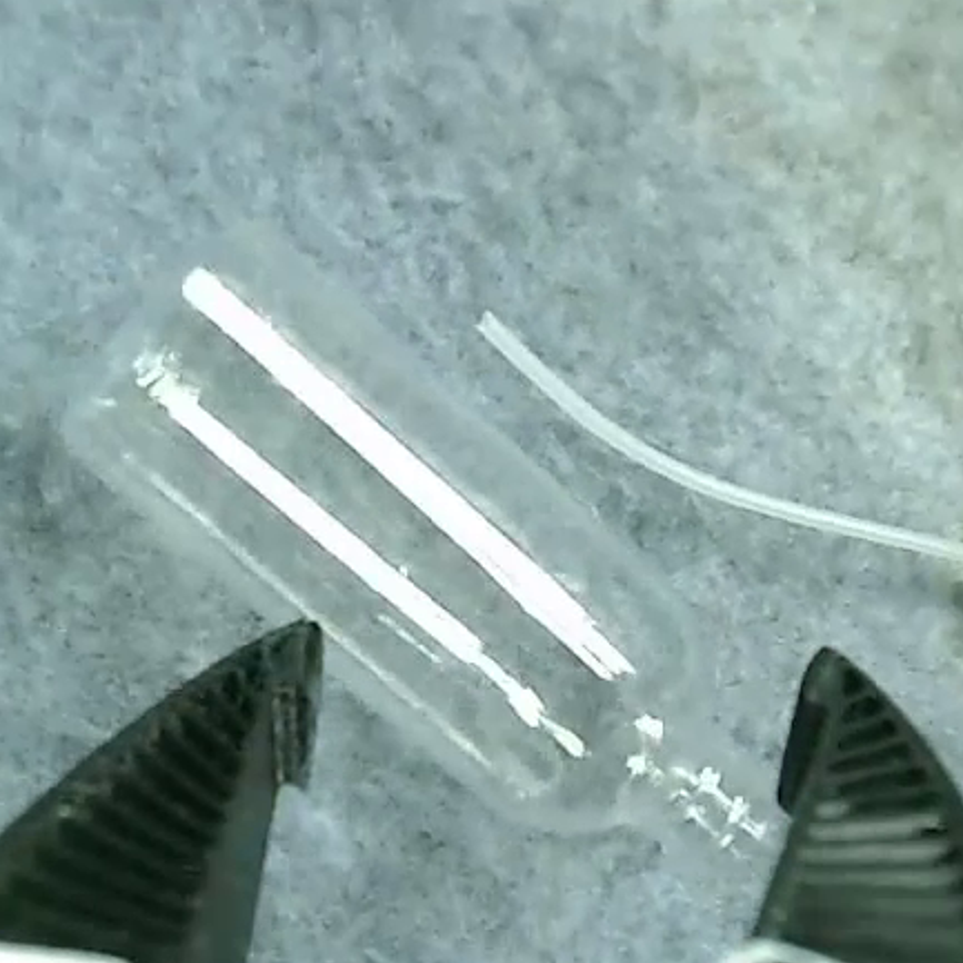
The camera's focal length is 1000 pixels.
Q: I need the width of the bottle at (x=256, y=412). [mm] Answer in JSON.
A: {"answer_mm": 47}
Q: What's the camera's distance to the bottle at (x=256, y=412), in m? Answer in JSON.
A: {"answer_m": 0.163}
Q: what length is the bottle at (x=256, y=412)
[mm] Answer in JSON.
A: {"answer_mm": 134}
